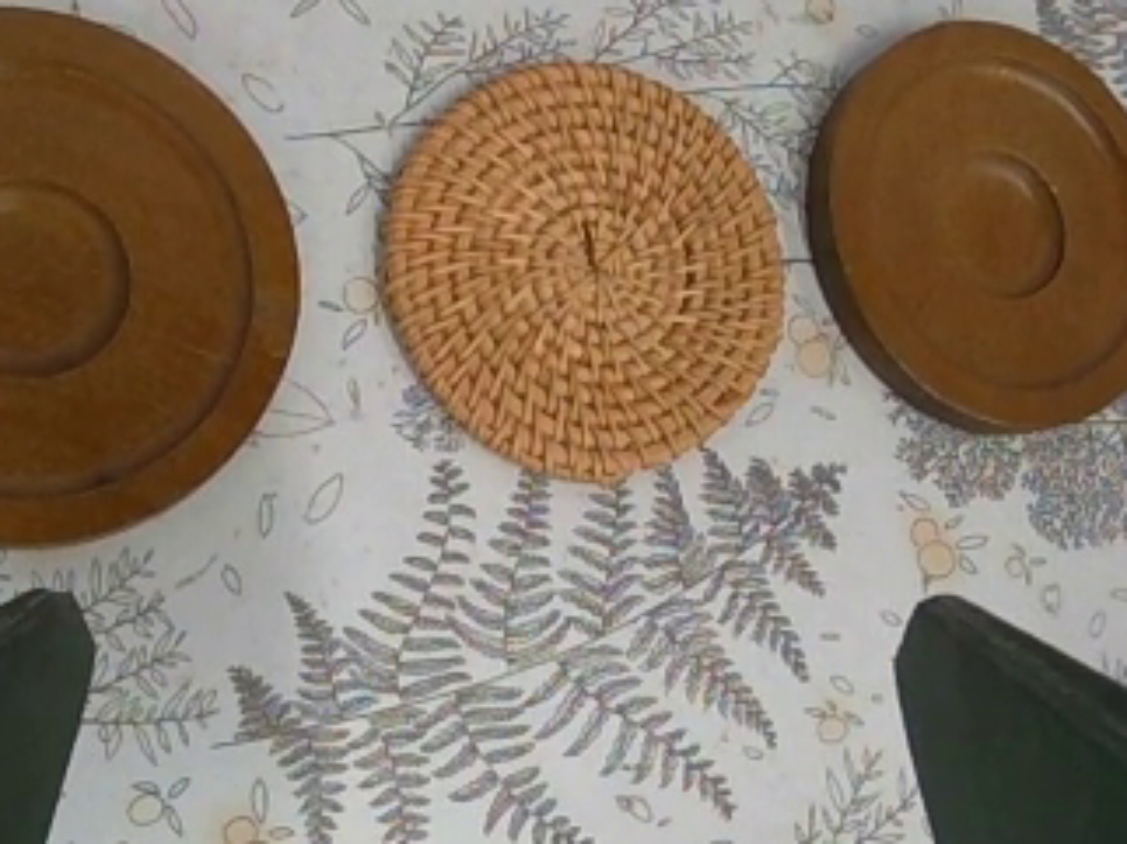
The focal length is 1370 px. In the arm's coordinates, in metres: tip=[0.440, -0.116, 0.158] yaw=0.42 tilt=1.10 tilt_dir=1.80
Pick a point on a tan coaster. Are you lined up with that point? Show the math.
Tan coaster: pixel (579, 260)
Where the gripper would land if it went straight down: (253, 663)
Gap right in the image ≈ 0.069 m
Gap up in the image ≈ 0.093 m
Image right, in the arm's axes = (cos(yaw), sin(yaw)) = (cos(0.42), sin(0.42)) = (0.913, 0.408)
Image up, in the arm's axes = (-sin(yaw), cos(yaw)) = (-0.408, 0.913)
Move = gap right × image right + gap up × image up = 0.069 × (0.913, 0.408) + 0.093 × (-0.408, 0.913) = (0.025, 0.113) m
New position = tip + move = (0.440, -0.116) + (0.025, 0.113) = (0.465, -0.003) m
Length of the move = √(0.025² + 0.113²) = 0.116 m
Lined up (within 0.02 m)? 0.116 ≥ 0.02, so no
